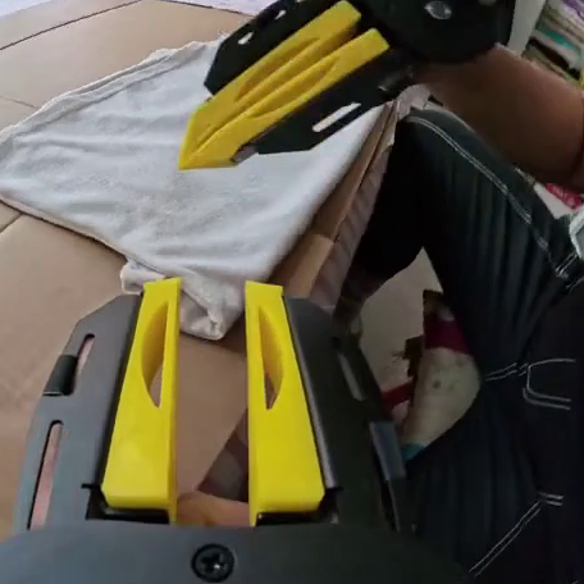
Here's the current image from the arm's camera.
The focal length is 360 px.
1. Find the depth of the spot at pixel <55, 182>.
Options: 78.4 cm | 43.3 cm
43.3 cm
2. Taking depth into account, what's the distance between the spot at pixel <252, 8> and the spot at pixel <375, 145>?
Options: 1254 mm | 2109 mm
1254 mm
